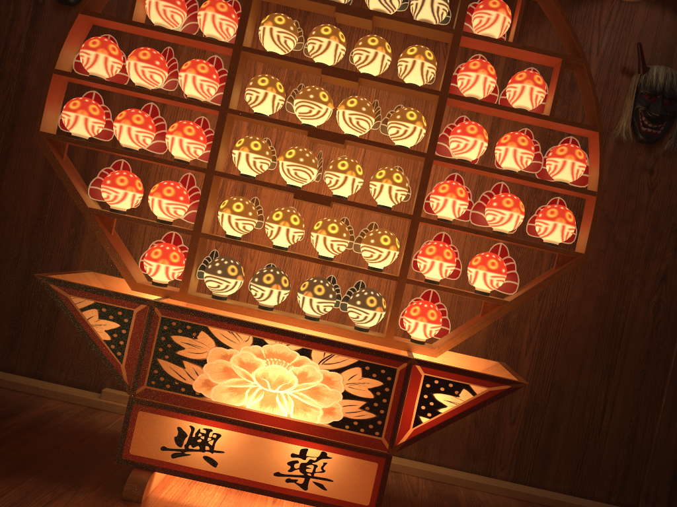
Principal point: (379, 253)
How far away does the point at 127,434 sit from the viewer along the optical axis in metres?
1.90

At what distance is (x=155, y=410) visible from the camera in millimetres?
1900

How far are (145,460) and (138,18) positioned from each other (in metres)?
1.51

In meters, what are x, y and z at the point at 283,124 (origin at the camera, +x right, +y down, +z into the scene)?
(-0.33, -0.45, 2.02)

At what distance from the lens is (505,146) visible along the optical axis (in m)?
2.03

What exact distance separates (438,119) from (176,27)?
0.99m

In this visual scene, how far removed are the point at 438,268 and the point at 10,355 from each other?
2.01 meters

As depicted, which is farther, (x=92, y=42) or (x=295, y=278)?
(x=295, y=278)

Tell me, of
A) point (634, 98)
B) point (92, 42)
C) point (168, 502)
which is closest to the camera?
point (168, 502)

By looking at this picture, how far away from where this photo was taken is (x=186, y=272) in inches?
79.6

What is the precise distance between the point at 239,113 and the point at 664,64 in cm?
193

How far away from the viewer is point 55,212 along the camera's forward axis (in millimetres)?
2636

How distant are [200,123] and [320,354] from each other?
3.14 feet

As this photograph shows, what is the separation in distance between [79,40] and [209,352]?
1.21m

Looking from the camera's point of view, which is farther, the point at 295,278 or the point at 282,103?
the point at 295,278

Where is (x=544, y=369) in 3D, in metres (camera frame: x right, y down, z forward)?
(0.75, 0.53, 2.67)

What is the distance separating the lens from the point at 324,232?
202cm

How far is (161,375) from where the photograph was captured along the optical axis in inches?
74.8

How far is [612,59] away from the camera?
2.66 m

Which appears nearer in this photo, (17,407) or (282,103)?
(282,103)

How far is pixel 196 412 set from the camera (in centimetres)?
190

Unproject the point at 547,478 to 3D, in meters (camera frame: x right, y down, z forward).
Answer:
(0.77, 1.03, 2.68)

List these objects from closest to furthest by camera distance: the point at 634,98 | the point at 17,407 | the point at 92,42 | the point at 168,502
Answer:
the point at 168,502, the point at 92,42, the point at 17,407, the point at 634,98
